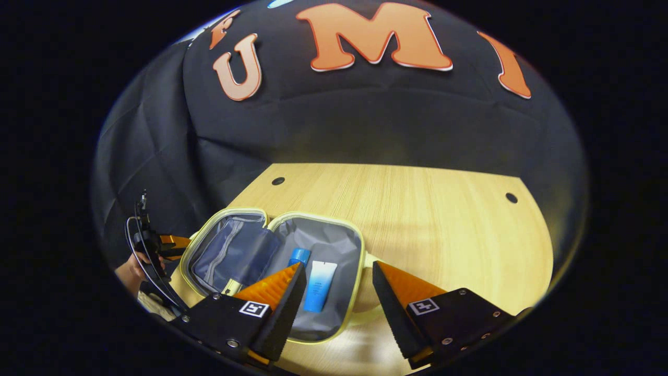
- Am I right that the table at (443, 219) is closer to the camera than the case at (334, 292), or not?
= no
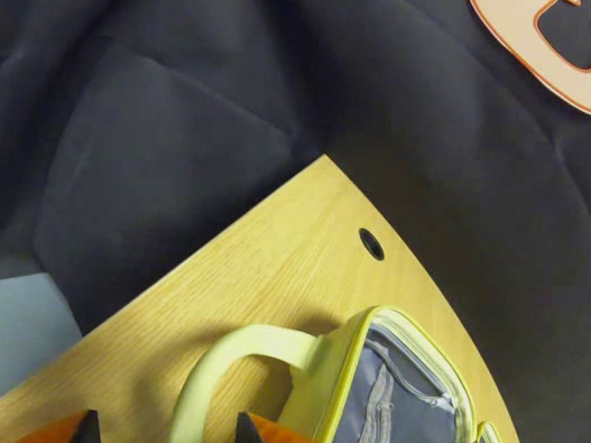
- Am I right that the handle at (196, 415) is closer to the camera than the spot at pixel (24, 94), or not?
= yes
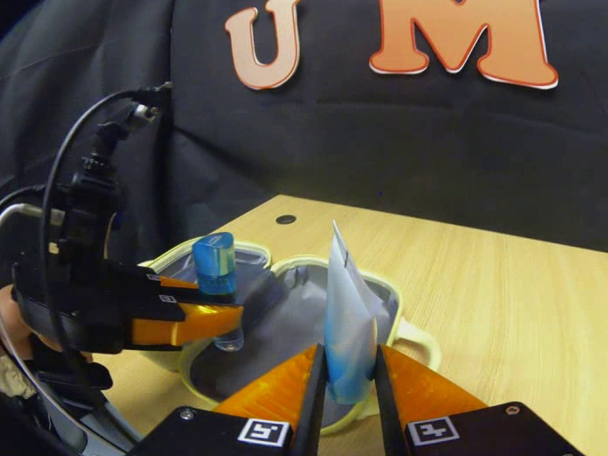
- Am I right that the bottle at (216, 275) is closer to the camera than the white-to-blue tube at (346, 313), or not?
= no
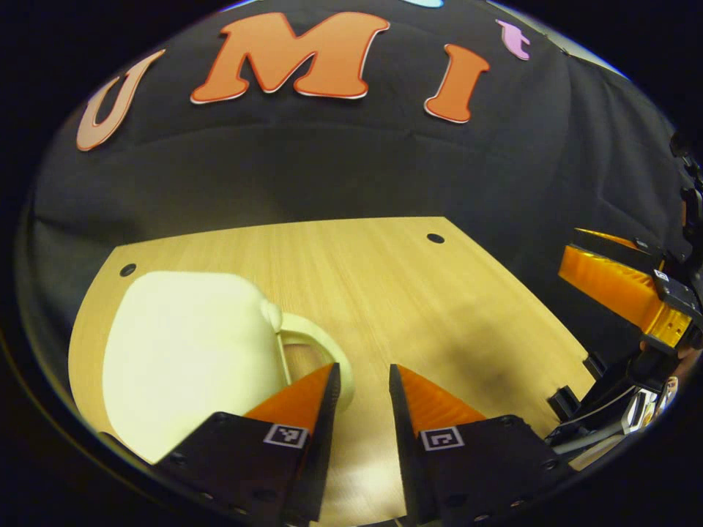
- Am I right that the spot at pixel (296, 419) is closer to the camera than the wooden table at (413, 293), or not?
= yes
